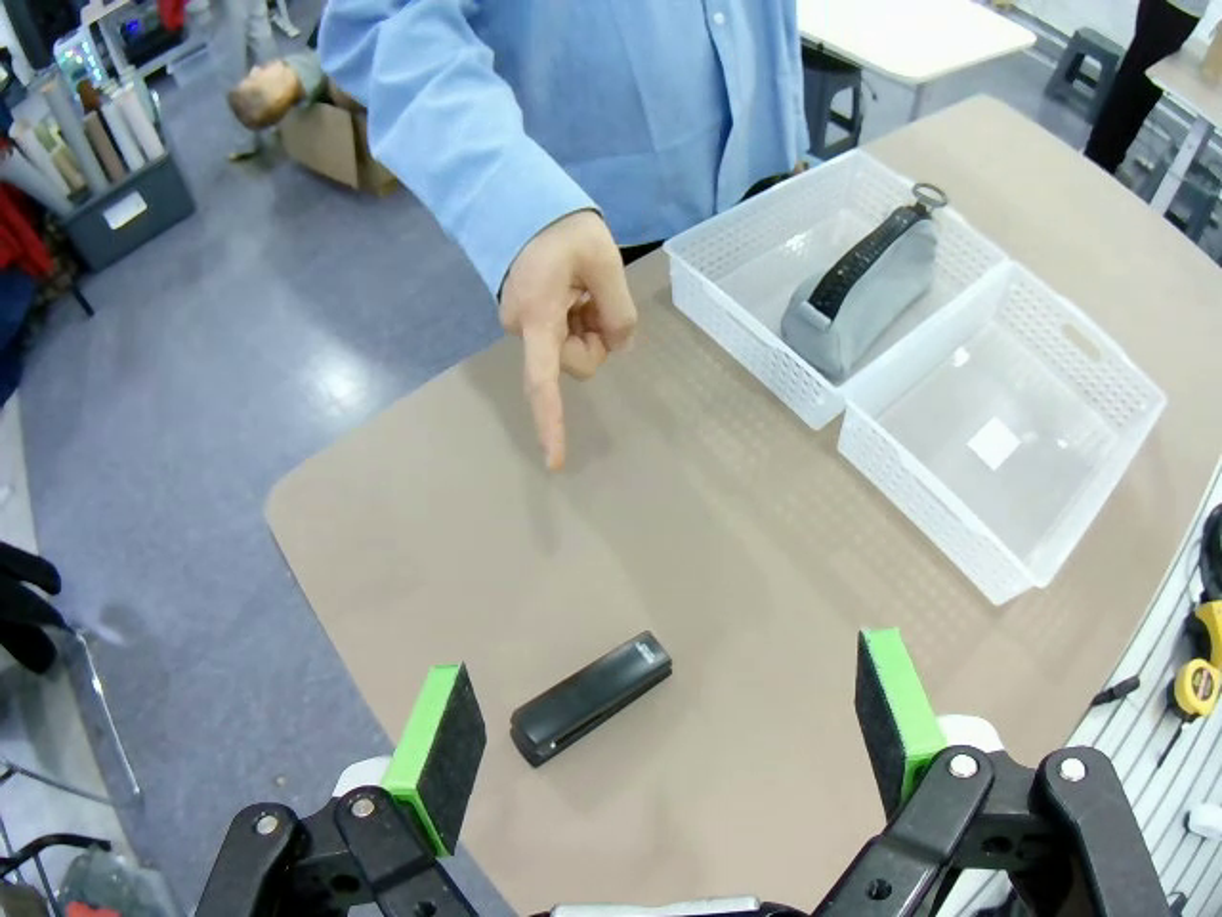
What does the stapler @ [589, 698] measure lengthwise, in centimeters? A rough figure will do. Around 12 cm.
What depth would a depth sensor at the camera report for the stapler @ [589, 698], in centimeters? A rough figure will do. Around 43 cm.
